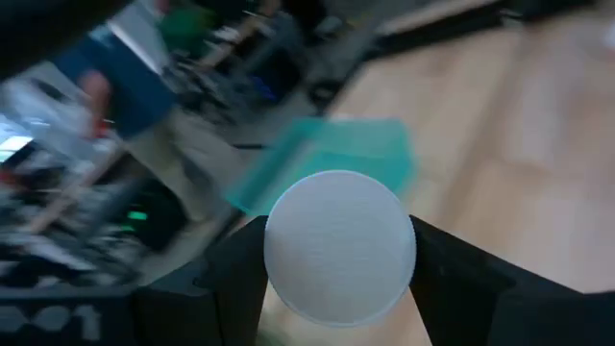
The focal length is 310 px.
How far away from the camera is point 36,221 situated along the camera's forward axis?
248.4cm

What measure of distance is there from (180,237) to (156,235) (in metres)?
0.207

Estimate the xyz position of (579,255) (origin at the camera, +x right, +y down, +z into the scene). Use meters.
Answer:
(0.207, 0.061, 0.236)

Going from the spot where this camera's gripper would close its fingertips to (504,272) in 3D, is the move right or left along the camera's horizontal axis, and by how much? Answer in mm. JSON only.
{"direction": "right", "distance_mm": 30}

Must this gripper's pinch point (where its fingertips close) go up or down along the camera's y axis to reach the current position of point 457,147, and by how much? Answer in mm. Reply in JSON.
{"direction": "up", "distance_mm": 55}

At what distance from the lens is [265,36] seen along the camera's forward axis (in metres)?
3.175

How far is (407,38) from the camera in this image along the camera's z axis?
27.60 inches

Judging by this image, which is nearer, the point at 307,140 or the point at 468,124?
the point at 468,124

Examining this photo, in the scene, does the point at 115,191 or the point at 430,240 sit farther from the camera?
the point at 115,191

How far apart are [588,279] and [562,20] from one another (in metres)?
0.422

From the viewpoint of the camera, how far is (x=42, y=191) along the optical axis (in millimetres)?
2697

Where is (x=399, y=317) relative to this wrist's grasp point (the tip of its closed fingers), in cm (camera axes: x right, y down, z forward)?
(7.0, 10.8, 16.9)

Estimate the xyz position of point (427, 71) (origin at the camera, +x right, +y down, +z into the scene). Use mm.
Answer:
(220, -197, 584)

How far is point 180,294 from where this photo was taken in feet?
0.186

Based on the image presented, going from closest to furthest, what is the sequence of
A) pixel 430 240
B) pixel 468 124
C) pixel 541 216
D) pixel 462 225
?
pixel 430 240 → pixel 541 216 → pixel 462 225 → pixel 468 124

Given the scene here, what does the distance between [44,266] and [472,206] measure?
310.1cm

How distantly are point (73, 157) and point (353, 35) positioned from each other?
3.131 meters

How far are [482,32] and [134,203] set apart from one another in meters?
2.735

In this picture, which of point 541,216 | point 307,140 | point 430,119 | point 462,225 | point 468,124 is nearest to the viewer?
point 541,216

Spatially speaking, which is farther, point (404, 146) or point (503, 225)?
point (404, 146)

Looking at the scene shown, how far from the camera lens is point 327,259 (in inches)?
3.46

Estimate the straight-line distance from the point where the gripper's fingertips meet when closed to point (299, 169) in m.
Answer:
0.471

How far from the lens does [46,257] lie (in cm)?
239.3

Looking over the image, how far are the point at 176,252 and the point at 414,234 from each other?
8.834ft

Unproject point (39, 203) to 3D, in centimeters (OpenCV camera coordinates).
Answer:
(-232.3, 23.4, 264.5)

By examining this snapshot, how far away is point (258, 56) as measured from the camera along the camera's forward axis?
3067 millimetres

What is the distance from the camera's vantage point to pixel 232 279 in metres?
0.069
